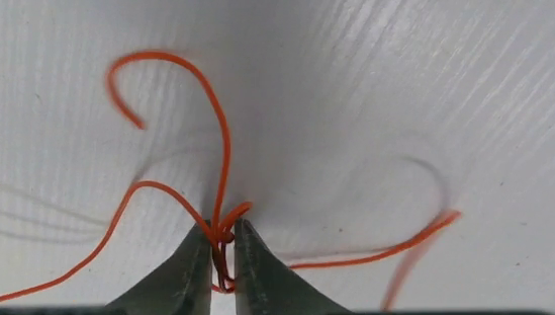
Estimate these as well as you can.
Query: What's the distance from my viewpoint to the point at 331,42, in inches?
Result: The camera is 4.7 inches from the point at 331,42.
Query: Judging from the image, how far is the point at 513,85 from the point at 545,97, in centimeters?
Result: The distance is about 1.0 centimeters.
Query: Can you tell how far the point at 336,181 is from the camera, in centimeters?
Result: Somewhere near 14.4 centimeters.
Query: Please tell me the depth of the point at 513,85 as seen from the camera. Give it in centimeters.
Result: It's roughly 12.8 centimeters from the lens.
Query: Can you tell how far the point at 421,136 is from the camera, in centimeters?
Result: The depth is 13.6 centimeters.
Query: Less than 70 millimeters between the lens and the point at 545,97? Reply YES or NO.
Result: NO
